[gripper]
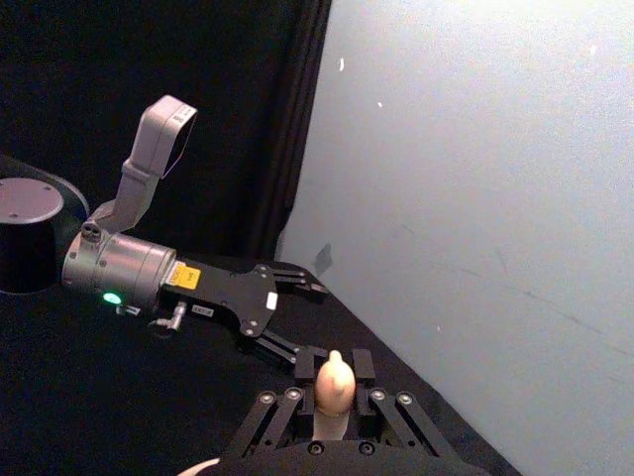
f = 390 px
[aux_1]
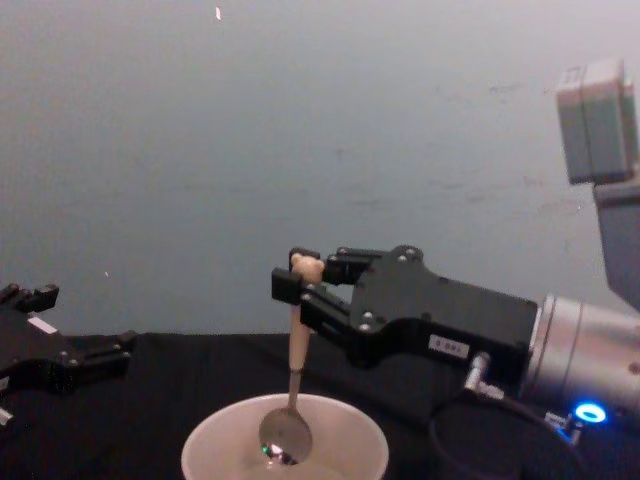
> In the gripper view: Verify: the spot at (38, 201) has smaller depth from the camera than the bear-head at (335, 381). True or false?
false
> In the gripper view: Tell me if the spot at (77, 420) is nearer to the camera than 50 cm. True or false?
true
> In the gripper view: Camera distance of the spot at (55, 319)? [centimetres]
approx. 45.5 cm
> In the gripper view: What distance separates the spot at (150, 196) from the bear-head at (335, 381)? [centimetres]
approx. 21.2 cm
